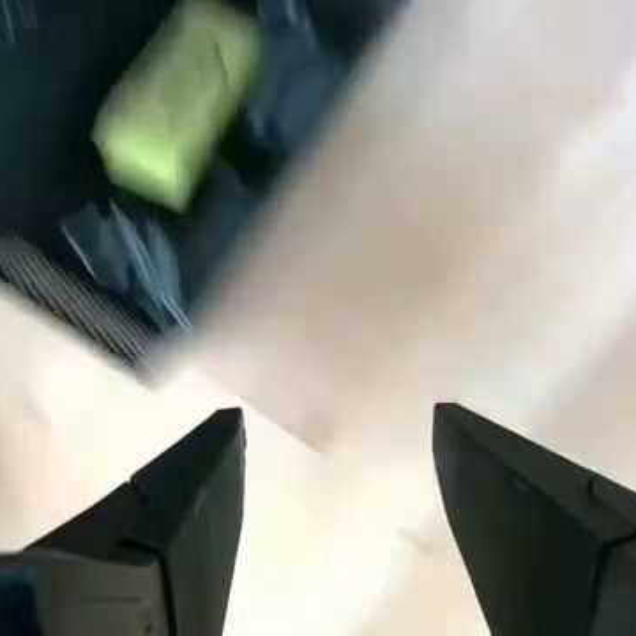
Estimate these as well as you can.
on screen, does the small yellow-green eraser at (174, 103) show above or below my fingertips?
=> Above
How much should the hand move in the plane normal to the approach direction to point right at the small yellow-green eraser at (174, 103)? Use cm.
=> Left 3.6cm, up 5.8cm
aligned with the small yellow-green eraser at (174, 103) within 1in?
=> No
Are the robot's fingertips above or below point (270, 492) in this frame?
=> Above
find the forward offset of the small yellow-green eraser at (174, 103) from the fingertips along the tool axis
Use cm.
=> Approximately 4.7cm
